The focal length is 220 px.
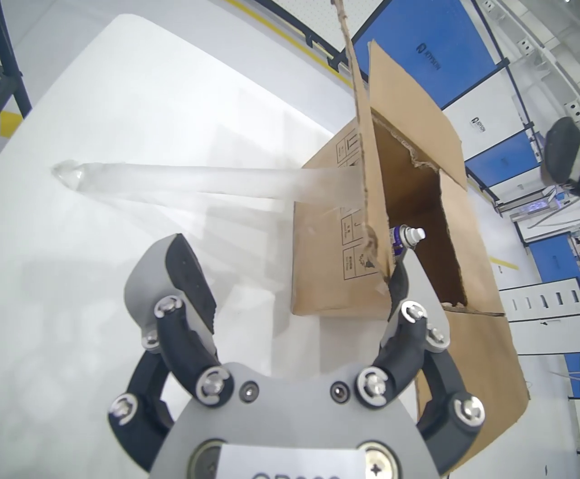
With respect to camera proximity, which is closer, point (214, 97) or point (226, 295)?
point (226, 295)

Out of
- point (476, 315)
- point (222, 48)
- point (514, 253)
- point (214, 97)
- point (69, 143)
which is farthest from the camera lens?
point (514, 253)

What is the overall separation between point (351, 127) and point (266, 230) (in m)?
0.177

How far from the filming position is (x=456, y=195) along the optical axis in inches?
14.35

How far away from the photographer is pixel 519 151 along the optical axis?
2911mm

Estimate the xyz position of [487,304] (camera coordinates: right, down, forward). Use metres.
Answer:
(0.280, 0.094, 0.301)

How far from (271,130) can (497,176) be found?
15.479 ft

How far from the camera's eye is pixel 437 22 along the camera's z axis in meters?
1.653

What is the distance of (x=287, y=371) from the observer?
0.871 ft

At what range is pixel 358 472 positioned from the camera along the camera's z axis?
0.043 meters

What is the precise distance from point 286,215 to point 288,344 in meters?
0.188

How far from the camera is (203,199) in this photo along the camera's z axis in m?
0.276

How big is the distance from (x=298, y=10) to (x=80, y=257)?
7.790 ft

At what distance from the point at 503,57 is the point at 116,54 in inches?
125.09

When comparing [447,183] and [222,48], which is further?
[222,48]

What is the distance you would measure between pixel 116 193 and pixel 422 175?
17.20 inches

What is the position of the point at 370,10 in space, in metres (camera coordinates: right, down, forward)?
(0.610, -1.864, 1.620)

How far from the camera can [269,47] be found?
1.562 m

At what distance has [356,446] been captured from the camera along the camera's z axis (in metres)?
0.048

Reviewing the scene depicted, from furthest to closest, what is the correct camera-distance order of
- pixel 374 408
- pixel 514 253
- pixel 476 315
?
1. pixel 514 253
2. pixel 476 315
3. pixel 374 408

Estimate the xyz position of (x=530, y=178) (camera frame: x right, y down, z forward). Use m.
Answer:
(4.053, -1.053, 3.411)

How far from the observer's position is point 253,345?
0.253 m

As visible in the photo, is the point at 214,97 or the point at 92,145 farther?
the point at 214,97
